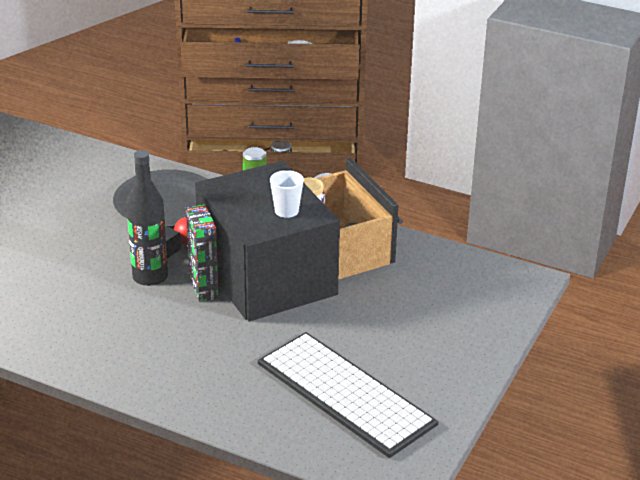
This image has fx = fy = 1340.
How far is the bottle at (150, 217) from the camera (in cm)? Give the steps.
Real size ≈ 7.3 cm
Endpoints: (128, 219), (164, 216)
Size in pixels = sqrt((164 - 128)^2 + (219 - 216)^2) = 36 px
Distance from the camera = focal length * real size / size in pixels = 1340 * 7.3 / 36 = 271.7 cm
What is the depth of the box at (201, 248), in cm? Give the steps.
Real size ≈ 19.9 cm
Endpoints: (200, 205), (204, 300)
Size in pixels = sqrt((204 - 200)^2 + (300 - 205)^2) = 95 px
Distance from the camera = focal length * real size / size in pixels = 1340 * 19.9 / 95 = 280.7 cm
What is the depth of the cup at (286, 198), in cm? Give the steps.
Real size ≈ 9.2 cm
Endpoints: (286, 171), (286, 216)
Size in pixels = 216 - 171 = 45 px
Distance from the camera = focal length * real size / size in pixels = 1340 * 9.2 / 45 = 274.0 cm
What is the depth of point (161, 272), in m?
2.813
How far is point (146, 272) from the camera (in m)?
2.798
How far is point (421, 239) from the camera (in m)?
2.973
